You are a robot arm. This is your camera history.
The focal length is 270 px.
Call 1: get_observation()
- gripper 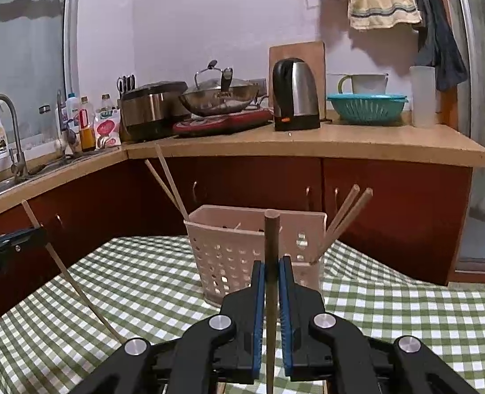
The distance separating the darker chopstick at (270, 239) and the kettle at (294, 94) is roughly 0.750 m.
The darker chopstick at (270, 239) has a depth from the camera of 0.107 m.
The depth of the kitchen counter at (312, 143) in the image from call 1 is 0.617 m.
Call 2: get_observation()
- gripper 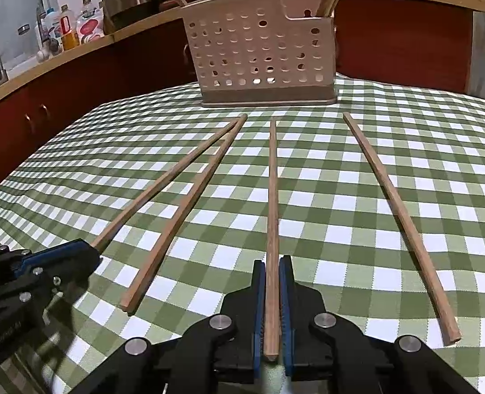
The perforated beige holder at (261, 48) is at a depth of 0.281 m.
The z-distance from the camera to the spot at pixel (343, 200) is 0.169 m.
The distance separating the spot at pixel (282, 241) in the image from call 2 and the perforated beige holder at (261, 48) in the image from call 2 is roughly 0.235 m.
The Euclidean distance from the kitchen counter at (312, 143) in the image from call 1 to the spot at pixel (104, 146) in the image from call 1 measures 0.971 m.
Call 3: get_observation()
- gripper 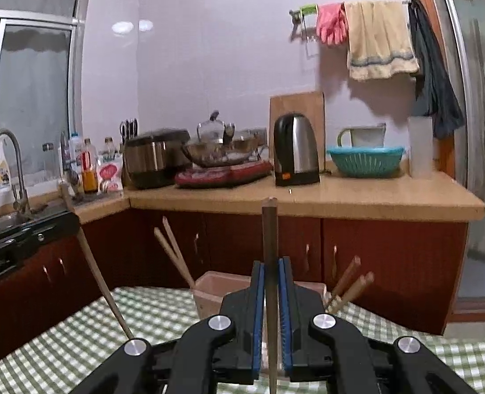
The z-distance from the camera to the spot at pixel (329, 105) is 1.114 m.
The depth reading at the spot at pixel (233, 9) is 1.223 m.
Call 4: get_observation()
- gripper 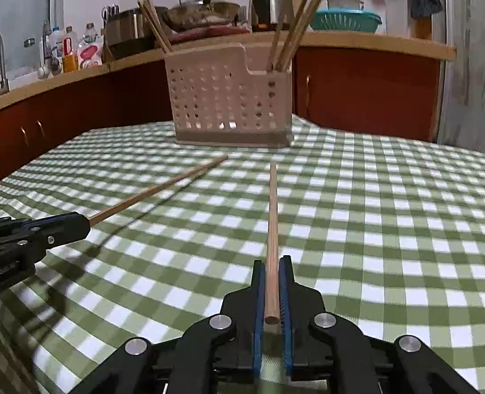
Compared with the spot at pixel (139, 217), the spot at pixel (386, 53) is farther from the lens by 0.280 m.
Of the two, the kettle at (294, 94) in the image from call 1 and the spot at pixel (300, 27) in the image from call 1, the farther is the spot at pixel (300, 27) in the image from call 1.
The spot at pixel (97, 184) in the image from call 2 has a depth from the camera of 0.258 m.
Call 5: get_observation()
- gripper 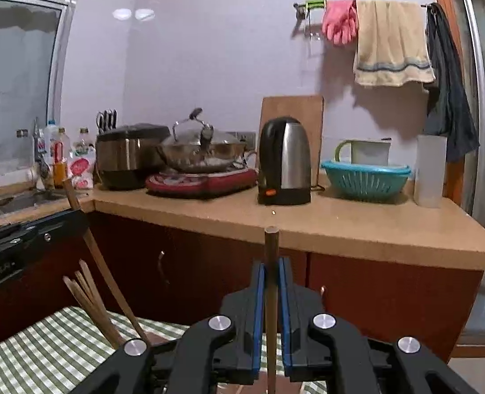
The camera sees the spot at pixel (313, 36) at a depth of 0.958 m.
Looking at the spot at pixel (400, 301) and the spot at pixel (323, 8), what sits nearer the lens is the spot at pixel (400, 301).
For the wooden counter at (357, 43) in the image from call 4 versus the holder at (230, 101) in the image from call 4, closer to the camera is the holder.
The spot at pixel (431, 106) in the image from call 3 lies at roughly 0.816 m from the camera.
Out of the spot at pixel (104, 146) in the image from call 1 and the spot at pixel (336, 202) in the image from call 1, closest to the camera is the spot at pixel (336, 202) in the image from call 1.
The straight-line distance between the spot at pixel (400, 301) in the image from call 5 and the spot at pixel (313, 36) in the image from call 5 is 1.011 m.
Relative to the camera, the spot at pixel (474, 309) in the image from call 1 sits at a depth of 0.272 m.
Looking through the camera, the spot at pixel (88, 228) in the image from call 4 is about 0.185 m away.
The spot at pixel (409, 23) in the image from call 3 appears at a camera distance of 0.794 m.
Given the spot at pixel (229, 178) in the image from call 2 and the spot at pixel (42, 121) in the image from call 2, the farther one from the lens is the spot at pixel (42, 121) in the image from call 2.
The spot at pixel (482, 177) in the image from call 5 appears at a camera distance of 0.792 m.
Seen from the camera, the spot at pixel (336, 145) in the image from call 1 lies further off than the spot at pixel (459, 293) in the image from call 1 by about 0.274 m.
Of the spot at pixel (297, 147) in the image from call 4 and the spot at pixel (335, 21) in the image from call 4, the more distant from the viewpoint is the spot at pixel (335, 21) in the image from call 4.
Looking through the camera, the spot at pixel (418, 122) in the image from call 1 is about 0.751 m away.
